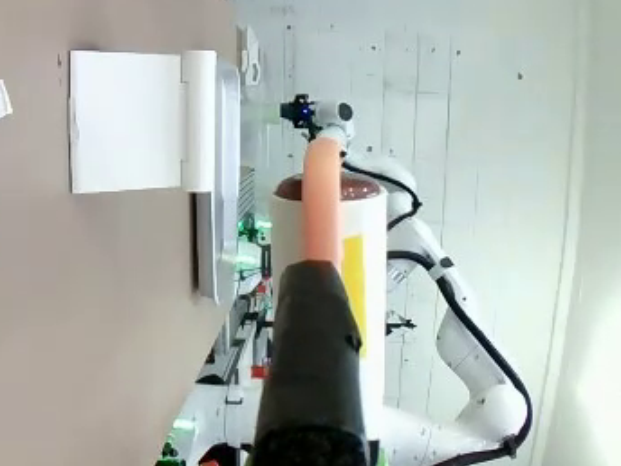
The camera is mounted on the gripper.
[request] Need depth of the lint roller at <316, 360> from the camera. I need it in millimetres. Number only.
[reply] 123
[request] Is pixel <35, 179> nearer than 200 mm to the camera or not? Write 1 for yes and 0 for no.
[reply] 0
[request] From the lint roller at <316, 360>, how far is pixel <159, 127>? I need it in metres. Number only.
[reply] 0.385
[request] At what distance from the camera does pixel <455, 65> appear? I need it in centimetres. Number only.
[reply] 387.5
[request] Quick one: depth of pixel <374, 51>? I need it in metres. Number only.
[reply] 3.916
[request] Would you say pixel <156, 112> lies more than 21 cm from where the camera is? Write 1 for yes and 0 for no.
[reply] 1
